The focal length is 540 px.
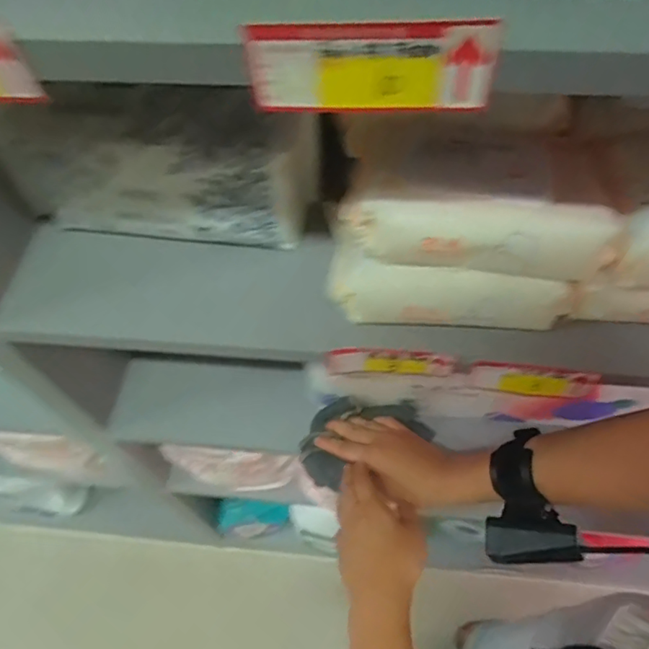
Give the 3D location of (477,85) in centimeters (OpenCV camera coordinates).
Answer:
(5.8, -9.1, 20.7)

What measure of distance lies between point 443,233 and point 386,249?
0.122 ft

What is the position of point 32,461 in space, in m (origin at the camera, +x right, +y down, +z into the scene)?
(-0.426, 0.199, 0.793)

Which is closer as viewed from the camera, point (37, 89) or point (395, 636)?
point (37, 89)

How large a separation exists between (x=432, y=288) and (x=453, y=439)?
0.291m

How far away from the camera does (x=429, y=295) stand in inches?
14.81

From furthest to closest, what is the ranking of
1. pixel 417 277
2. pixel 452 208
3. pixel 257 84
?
pixel 417 277 > pixel 452 208 > pixel 257 84

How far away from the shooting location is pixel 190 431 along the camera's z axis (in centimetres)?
62.9

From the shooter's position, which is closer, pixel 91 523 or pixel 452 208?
pixel 452 208

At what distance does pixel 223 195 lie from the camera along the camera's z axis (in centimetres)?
39.9

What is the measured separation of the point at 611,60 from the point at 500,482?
0.345 metres

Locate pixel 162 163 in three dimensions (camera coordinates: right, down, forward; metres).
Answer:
(-0.116, -0.115, 0.388)

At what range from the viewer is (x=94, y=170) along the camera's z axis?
39.8 cm

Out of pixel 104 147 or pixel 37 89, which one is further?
pixel 104 147

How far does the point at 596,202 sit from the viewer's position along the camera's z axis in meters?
0.342

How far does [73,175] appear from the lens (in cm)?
40.5

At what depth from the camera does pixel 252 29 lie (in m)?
0.195

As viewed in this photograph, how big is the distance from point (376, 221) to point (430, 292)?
0.224 feet

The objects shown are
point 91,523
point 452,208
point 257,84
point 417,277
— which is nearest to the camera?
point 257,84

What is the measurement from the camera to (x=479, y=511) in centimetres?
45.8

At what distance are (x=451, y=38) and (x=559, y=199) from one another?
181mm

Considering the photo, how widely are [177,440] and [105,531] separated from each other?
33.07 inches

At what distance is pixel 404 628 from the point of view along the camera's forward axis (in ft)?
1.206
